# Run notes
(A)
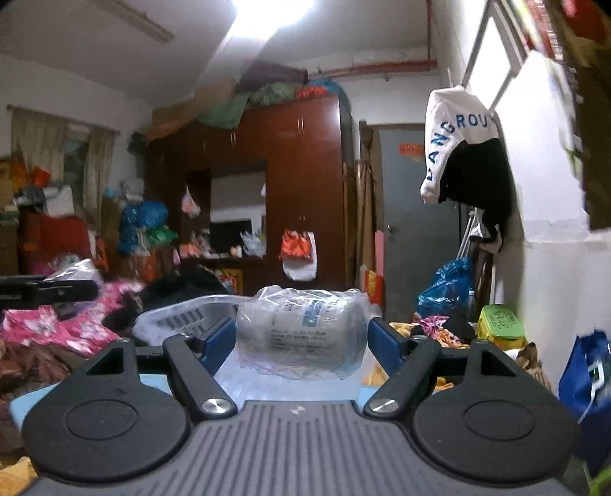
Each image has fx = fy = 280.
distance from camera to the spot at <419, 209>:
248 cm
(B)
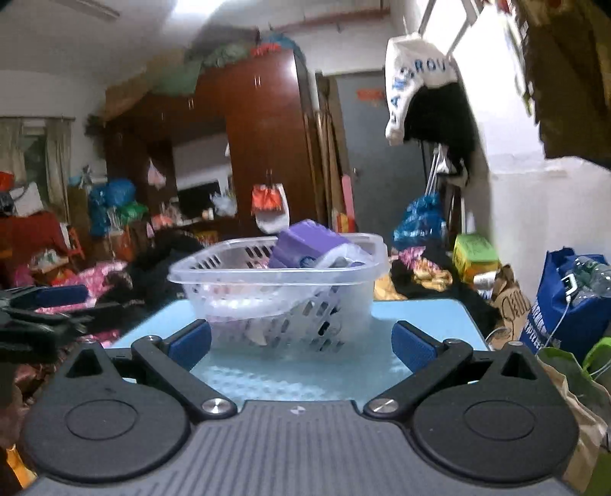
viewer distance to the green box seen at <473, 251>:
107 cm
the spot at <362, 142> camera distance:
255 cm
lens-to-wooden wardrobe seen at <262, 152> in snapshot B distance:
250 cm
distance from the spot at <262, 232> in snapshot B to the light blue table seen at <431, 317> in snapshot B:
235 cm
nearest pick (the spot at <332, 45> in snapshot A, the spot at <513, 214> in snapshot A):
the spot at <513, 214> in snapshot A
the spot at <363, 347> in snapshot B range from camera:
34 cm
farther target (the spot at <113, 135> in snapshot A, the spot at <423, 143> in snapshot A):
the spot at <113, 135> in snapshot A
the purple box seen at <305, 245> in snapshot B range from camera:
36 cm
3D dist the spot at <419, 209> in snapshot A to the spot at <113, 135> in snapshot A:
397 cm
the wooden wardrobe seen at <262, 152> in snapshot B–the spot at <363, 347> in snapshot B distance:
244 cm
